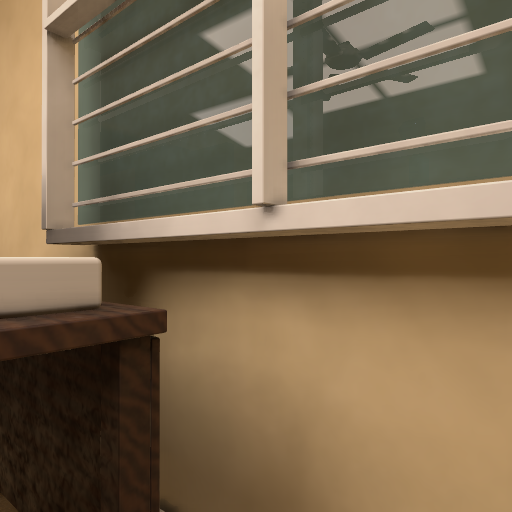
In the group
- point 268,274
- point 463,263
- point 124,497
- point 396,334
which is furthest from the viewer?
point 268,274

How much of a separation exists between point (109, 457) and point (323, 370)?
462mm

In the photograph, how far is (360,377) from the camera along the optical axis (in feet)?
2.740

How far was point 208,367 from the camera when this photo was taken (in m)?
1.128

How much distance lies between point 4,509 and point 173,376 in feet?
2.567

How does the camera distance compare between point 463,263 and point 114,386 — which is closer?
point 114,386

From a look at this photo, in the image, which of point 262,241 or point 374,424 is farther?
point 262,241

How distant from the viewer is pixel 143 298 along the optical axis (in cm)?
133.0

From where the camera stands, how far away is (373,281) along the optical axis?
0.818 meters

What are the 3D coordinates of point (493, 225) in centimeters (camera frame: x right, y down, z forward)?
(37.9, -4.9, 63.9)

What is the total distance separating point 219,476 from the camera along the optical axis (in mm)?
1098

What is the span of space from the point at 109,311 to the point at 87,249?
1007 mm

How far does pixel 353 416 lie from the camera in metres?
0.845

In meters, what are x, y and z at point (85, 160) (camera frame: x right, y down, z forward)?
(-0.575, -0.322, 1.350)

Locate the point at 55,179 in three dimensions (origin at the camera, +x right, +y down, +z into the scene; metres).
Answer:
(-0.701, -0.267, 1.399)

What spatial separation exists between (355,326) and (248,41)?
664 millimetres

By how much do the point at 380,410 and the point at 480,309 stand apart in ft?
0.927

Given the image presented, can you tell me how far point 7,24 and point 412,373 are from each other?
2.575 m

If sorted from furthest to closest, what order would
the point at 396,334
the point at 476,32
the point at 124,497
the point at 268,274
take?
the point at 268,274
the point at 396,334
the point at 124,497
the point at 476,32

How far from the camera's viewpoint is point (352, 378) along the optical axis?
2.778 ft

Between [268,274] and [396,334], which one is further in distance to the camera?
[268,274]

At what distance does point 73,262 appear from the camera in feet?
2.132

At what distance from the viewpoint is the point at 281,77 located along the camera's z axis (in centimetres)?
79.4
